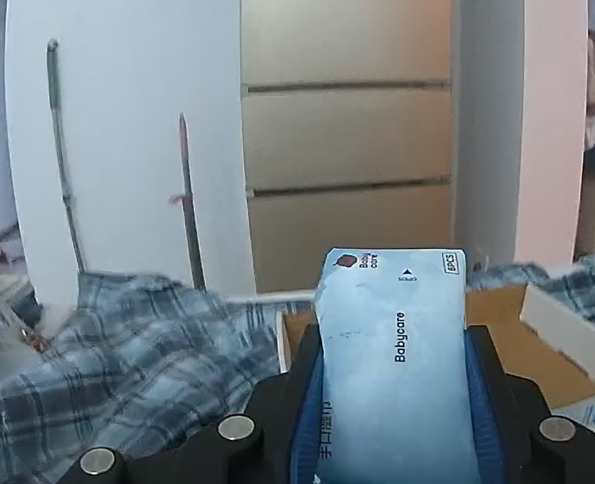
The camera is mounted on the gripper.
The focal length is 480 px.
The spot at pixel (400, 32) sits 1.047 m from the camera.
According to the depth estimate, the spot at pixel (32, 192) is 1.582 m from the camera.
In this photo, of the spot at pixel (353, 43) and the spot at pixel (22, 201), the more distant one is the spot at pixel (22, 201).
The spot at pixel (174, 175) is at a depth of 1.615 m.
